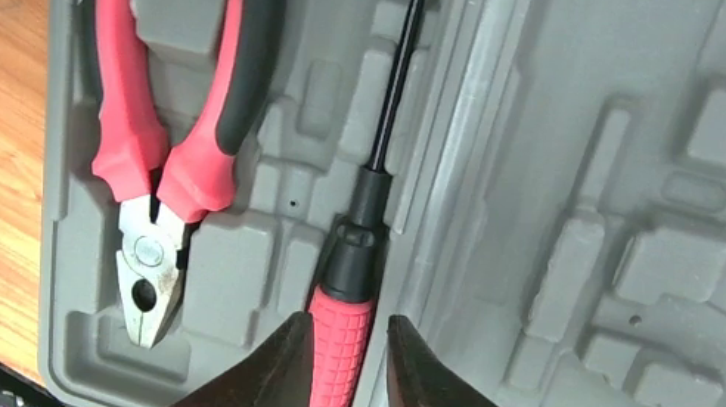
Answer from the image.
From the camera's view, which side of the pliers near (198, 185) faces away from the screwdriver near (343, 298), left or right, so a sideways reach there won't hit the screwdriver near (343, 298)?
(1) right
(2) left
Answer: 2
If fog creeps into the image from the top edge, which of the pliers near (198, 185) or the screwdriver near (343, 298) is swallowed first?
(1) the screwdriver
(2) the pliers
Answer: 2
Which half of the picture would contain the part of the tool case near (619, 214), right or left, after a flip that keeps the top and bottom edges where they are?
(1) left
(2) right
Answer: 1
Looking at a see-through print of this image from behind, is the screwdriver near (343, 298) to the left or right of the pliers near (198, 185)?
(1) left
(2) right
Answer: 1
